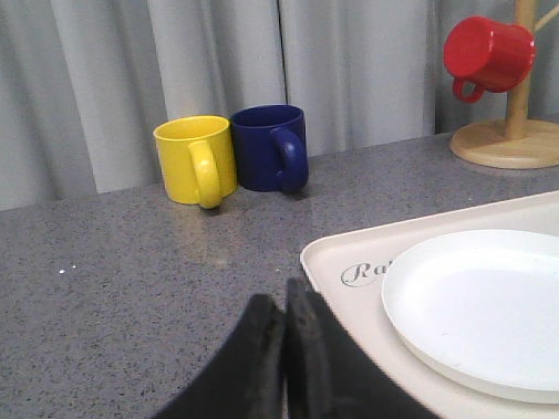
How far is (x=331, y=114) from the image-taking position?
715 mm

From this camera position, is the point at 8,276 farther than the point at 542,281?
Yes

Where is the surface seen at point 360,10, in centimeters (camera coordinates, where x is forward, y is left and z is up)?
(66.9, -10.0, 24.5)

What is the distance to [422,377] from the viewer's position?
0.354 meters

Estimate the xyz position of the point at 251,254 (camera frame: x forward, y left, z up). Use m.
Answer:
(0.516, 0.026, -0.043)

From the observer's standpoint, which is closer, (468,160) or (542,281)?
(542,281)

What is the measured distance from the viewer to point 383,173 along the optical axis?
65.2 cm

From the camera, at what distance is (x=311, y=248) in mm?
494

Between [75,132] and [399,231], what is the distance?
41.8 cm

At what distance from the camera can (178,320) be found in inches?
17.19

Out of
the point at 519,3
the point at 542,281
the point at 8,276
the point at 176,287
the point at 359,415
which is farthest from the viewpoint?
the point at 519,3

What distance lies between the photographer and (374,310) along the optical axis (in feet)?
1.381

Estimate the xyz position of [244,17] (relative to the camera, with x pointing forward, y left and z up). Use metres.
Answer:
(0.637, 0.041, 0.226)

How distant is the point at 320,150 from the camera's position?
28.66 inches

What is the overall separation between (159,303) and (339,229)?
0.189 metres

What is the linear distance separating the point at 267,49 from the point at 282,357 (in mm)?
591

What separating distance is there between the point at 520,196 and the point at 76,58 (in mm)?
508

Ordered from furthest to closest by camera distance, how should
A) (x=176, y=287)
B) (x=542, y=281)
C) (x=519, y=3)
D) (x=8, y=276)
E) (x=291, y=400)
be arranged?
(x=519, y=3) > (x=8, y=276) > (x=176, y=287) > (x=542, y=281) > (x=291, y=400)

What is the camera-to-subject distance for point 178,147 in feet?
1.969

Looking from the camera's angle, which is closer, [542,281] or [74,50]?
[542,281]

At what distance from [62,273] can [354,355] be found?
1.603ft

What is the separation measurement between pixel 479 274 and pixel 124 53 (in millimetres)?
469

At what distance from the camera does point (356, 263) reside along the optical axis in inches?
18.92
